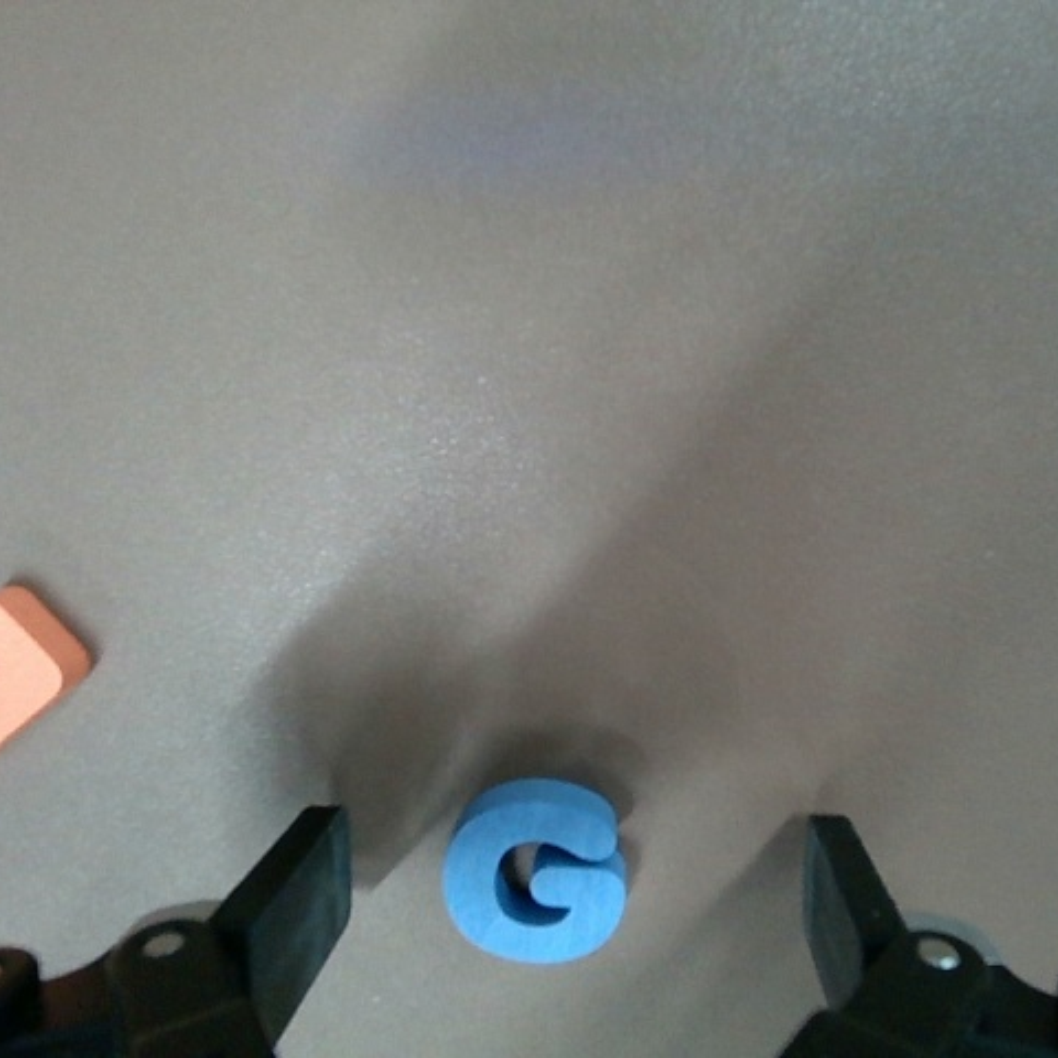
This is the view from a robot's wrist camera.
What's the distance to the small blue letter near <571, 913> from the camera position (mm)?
147 mm.

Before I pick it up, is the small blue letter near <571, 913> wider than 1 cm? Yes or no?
Yes.

